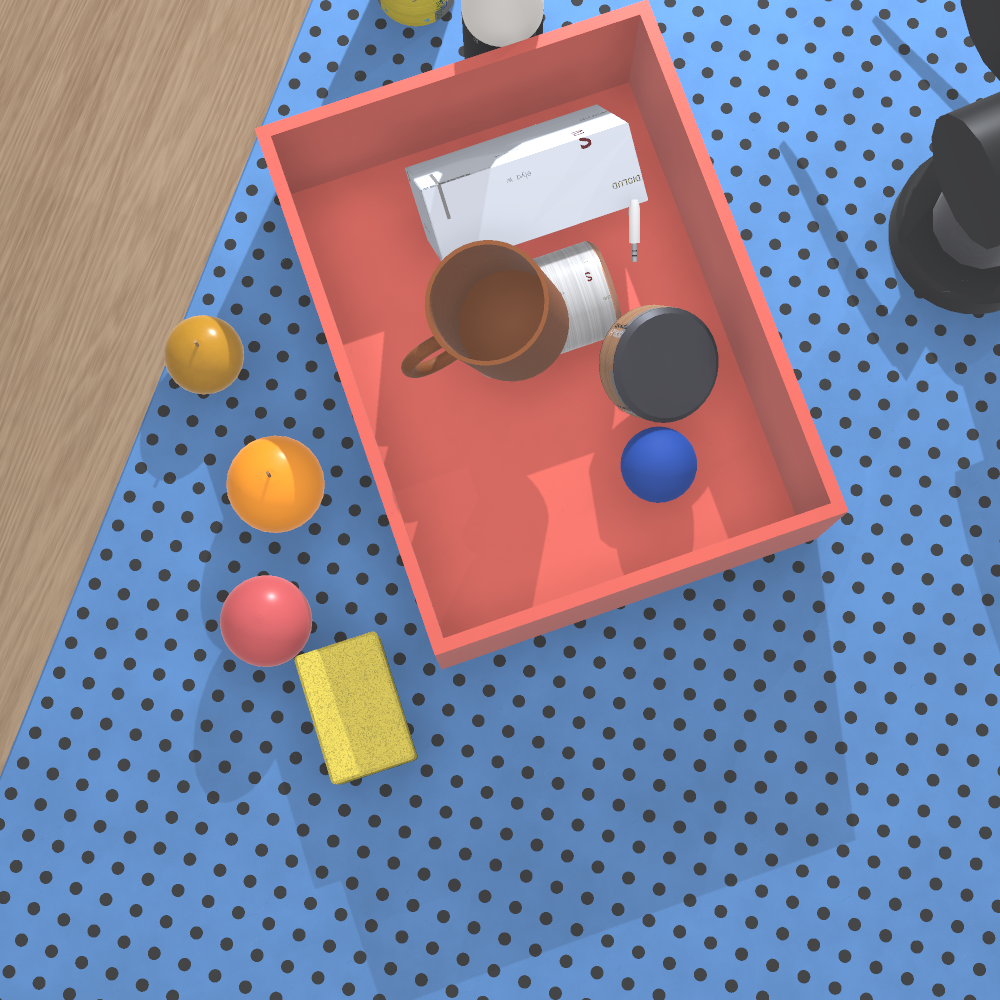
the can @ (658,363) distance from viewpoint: 1.23 m
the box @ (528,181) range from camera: 1.21 m
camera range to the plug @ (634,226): 1.23 m
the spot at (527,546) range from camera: 1.27 m
